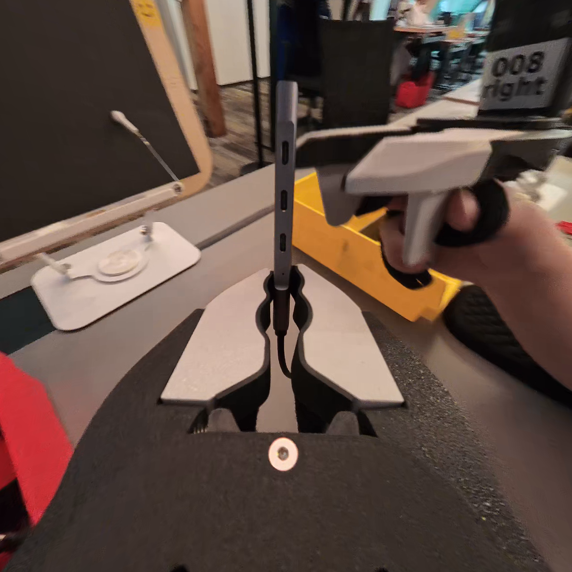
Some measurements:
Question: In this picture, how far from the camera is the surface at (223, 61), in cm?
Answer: Depth: 414.3 cm.

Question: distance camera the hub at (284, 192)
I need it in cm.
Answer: It's about 10.2 cm away.

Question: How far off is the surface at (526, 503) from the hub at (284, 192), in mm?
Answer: 355 mm or so.

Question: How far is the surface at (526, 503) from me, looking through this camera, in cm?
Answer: Somewhere near 22.5 cm.

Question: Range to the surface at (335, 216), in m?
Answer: Roughly 0.168 m.

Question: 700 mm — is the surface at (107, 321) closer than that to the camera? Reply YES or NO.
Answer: YES

